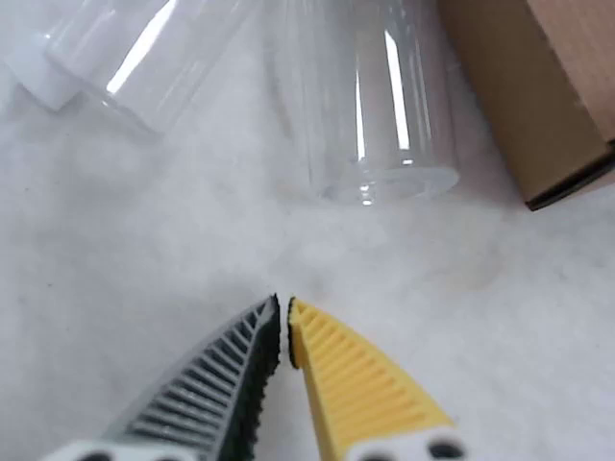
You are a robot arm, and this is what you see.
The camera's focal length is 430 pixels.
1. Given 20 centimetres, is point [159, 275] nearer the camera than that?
yes
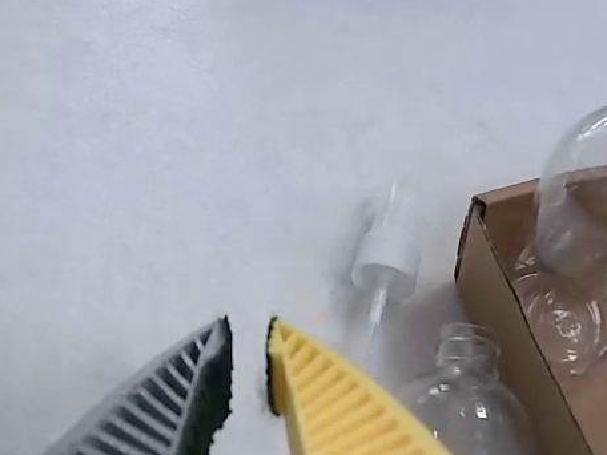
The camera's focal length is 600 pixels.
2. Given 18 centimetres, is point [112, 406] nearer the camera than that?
yes
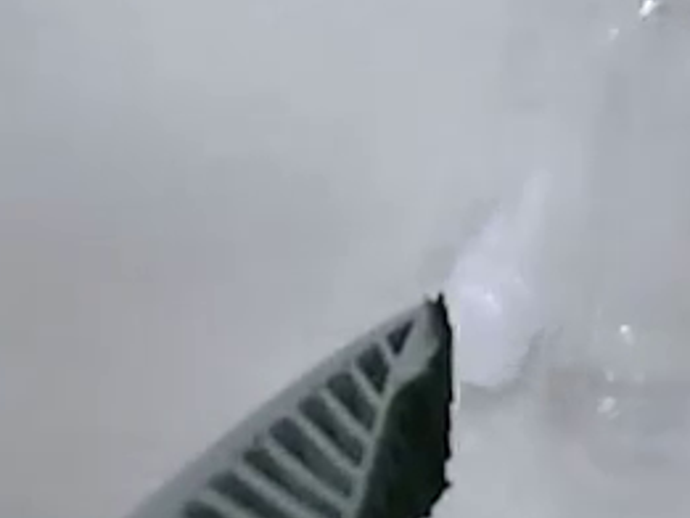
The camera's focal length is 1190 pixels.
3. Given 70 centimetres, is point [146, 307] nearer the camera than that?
yes
